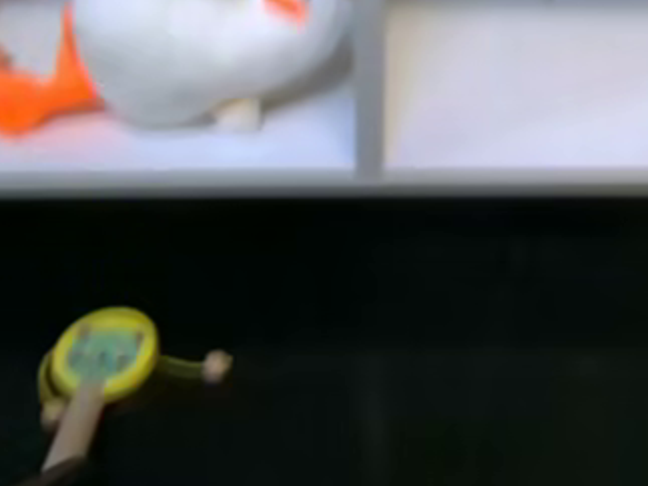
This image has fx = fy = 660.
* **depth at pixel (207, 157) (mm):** 317
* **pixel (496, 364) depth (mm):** 331
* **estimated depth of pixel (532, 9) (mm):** 389
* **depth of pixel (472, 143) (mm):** 318
